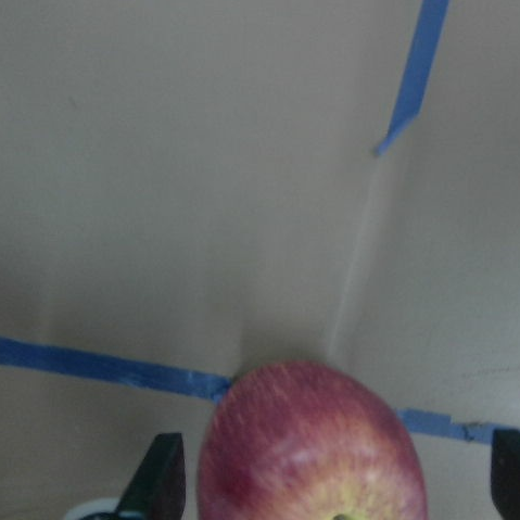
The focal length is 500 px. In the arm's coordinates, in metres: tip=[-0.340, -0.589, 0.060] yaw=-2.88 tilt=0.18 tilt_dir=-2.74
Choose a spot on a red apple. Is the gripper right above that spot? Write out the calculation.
Red apple: pixel (303, 444)
Where the gripper would land: (298, 378)
Gap right in the image ≈ -0.005 m
Gap up in the image ≈ -0.012 m
Image right, in the arm's axes = (cos(yaw), sin(yaw)) = (cos(-2.88), sin(-2.88)) = (-0.966, -0.259)
Image up, in the arm's axes = (-sin(yaw), cos(yaw)) = (0.259, -0.966)
Move = gap right * image right + gap up * image up = -0.005 * (-0.966, -0.259) + (-0.012) * (0.259, -0.966) = (0.002, 0.013) m
Goal = tip + move = (-0.340, -0.589) + (0.002, 0.013) = (-0.338, -0.576) m
Distance to move = sqrt(0.002^2 + 0.013^2) = 0.013 m
Lined up (within 0.02 m)? 0.013 < 0.02, so yes
